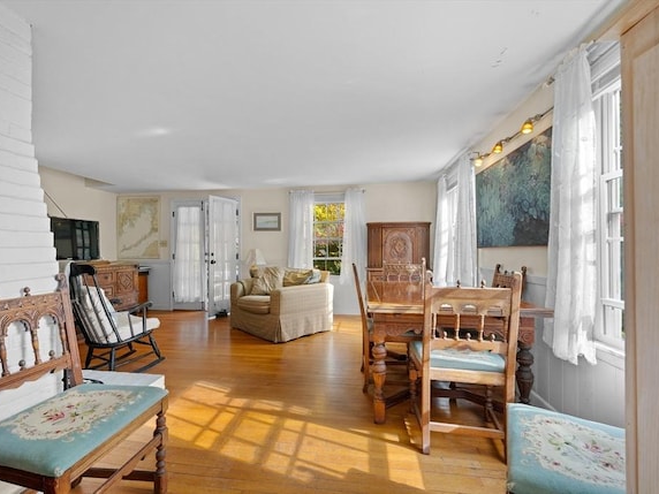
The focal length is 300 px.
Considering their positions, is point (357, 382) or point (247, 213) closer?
point (357, 382)

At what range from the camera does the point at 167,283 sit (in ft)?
18.8

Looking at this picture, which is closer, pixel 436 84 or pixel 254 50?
pixel 254 50

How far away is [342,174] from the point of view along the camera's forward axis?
4739 millimetres

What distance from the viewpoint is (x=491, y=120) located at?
2.87 m

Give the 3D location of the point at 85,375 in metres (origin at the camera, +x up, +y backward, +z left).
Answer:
(-0.96, -2.17, 1.81)

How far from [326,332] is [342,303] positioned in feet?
4.05

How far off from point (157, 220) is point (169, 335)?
277 centimetres

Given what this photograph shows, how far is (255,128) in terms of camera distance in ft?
9.52

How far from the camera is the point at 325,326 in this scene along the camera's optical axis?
14.3 ft

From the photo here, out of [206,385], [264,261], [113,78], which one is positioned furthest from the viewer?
[264,261]

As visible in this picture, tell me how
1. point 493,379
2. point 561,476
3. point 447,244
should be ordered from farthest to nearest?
point 447,244 → point 493,379 → point 561,476

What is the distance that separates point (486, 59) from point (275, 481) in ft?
8.78

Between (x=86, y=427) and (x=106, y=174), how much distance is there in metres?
4.55

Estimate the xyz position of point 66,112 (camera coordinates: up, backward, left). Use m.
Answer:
(1.15, -2.48, 2.25)

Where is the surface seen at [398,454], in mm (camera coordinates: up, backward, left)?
(-1175, -1748, -382)

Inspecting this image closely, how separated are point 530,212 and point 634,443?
83.8 inches

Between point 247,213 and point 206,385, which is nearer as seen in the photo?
point 206,385

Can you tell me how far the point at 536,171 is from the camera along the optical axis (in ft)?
7.51

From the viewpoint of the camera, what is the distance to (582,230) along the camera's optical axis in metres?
1.72

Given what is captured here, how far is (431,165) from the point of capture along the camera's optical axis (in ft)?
14.3

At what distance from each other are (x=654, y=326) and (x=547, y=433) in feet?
2.77

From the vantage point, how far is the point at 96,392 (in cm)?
128
